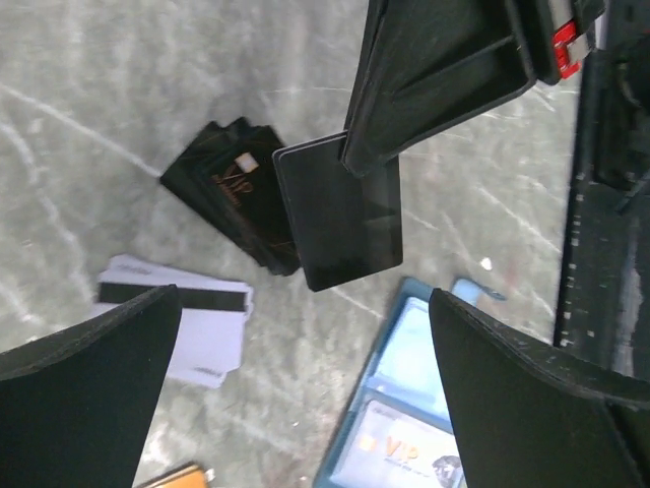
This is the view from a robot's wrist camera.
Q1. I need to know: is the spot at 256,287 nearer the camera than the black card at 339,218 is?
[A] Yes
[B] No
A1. [B]

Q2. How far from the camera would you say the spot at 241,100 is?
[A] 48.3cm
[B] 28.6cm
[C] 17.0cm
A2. [B]

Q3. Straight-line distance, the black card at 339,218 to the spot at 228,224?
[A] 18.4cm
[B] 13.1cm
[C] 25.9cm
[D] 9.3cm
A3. [D]

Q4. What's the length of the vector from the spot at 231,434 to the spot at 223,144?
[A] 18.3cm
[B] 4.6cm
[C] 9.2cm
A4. [A]

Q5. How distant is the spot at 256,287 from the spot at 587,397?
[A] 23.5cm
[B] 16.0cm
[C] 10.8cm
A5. [A]

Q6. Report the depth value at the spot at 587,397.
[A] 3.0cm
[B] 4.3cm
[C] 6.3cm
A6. [C]

